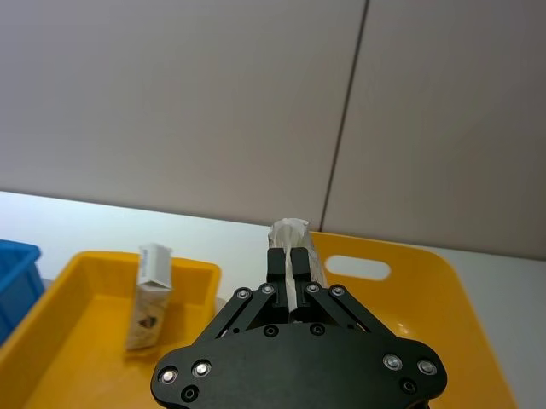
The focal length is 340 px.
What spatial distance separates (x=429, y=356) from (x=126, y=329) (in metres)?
0.38

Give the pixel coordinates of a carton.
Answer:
(290, 228)

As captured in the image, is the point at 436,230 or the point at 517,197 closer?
the point at 517,197

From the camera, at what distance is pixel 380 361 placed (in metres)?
0.11

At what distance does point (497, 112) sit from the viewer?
0.43 m

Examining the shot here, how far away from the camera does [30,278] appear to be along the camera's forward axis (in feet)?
1.29

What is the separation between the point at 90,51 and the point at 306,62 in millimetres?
285

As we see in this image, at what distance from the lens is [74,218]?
541 millimetres

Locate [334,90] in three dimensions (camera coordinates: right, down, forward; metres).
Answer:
(0.081, -0.151, 0.446)

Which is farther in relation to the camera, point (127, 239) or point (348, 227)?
point (348, 227)

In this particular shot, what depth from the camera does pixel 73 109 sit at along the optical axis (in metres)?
0.49

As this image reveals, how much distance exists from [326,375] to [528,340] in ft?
1.64

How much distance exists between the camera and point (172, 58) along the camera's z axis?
43.8 centimetres

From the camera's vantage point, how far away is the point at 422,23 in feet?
1.27

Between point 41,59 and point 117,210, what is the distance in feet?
0.80

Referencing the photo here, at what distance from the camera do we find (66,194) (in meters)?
0.59

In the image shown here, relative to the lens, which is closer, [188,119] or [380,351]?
[380,351]

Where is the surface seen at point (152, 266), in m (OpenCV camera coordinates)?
(-0.123, 0.063, 0.338)
